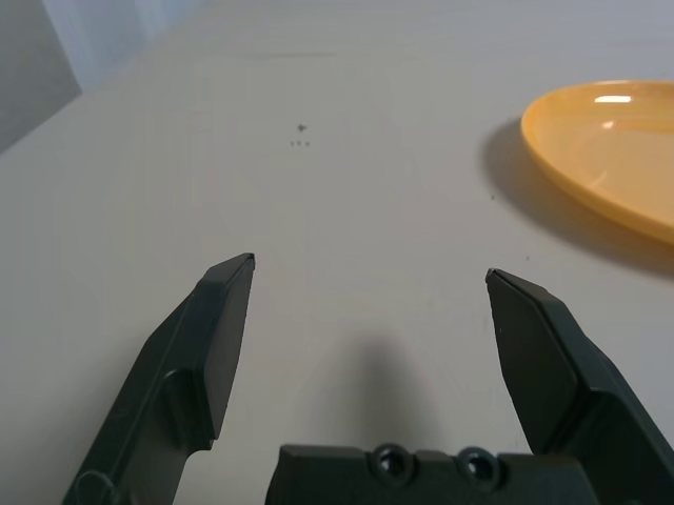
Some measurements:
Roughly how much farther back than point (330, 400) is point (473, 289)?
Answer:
approx. 3.5 cm
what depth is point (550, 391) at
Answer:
approx. 8.8 cm
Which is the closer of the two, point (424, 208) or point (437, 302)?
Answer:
point (437, 302)
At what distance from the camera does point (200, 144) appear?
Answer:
approx. 30.4 cm
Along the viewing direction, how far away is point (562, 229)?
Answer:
approx. 20.7 cm
